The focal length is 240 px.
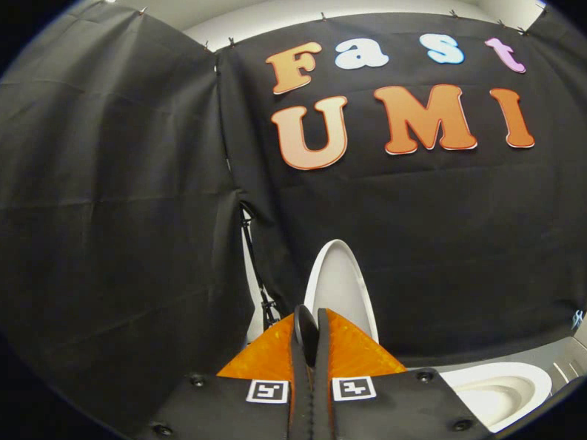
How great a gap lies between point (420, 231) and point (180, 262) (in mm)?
940

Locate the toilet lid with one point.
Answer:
(341, 288)

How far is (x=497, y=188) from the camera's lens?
0.71 meters

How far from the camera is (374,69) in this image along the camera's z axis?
2.726 feet

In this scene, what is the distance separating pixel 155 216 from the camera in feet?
2.47

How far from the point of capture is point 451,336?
2.859 feet

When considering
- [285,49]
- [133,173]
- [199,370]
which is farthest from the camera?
[285,49]

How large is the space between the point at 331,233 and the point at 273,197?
366 millimetres

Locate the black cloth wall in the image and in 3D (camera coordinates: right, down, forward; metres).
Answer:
[111,222], at (-0.547, 0.010, 0.577)

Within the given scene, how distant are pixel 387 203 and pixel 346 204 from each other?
172 mm

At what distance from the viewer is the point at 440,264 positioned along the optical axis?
2.819ft

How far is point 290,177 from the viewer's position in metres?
1.10

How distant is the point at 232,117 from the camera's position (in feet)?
3.70

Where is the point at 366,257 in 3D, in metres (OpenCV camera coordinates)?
(0.314, 0.188, 1.001)

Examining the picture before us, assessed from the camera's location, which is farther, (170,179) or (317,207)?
(317,207)

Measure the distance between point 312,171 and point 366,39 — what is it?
32.75 inches

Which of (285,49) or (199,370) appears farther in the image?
(285,49)

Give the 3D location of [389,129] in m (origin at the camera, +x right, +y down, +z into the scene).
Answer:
(0.382, -0.423, 0.860)

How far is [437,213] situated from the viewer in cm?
84.0
